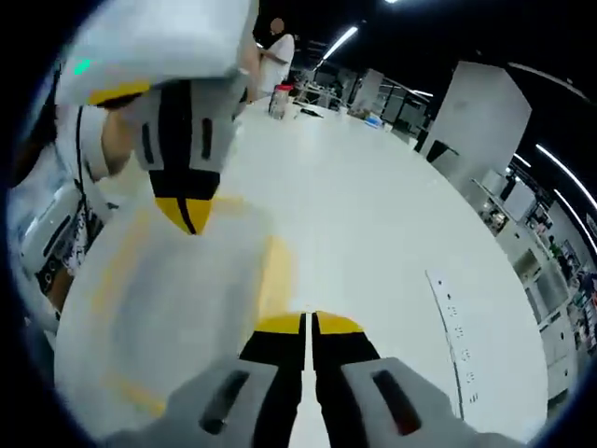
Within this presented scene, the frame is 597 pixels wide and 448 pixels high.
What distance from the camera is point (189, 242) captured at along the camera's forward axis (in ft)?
0.781

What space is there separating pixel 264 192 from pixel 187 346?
0.289 m

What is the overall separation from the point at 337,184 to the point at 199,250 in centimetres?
34.1

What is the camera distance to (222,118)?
8.2 cm

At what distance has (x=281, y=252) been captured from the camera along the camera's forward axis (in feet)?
0.886

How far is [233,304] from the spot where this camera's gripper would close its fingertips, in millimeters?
123

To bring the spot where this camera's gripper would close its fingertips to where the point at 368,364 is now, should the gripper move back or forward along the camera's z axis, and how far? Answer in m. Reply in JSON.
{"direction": "back", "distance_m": 0.070}

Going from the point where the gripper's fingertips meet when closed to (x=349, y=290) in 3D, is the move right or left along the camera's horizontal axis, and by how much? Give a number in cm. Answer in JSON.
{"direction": "right", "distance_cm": 4.3}

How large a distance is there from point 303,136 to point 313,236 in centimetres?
50.8

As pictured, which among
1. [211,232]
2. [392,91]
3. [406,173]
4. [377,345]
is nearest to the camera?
[377,345]

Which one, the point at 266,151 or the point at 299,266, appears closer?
the point at 299,266

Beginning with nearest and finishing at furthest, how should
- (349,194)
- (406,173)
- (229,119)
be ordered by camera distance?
1. (229,119)
2. (349,194)
3. (406,173)

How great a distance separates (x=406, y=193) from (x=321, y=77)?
589.8 cm

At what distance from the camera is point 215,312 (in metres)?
0.184

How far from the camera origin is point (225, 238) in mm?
261

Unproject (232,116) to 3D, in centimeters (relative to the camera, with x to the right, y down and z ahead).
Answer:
(-3.9, -5.7, 8.4)

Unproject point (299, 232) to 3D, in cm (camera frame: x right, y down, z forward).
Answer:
(-1.4, 0.9, 30.9)

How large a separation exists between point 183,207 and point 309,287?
0.177 meters

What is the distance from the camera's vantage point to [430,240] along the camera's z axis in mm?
402

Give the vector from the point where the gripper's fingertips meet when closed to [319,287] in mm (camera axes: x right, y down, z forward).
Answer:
(2, 22, 118)

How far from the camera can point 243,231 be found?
0.280 metres

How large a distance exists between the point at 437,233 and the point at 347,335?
0.480m

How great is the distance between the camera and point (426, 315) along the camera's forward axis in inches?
9.64

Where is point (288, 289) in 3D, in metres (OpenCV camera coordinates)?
(-0.025, 0.076, 0.232)

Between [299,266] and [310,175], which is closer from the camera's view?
[299,266]

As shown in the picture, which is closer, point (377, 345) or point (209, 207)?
point (209, 207)

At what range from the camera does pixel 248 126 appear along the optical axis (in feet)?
2.101
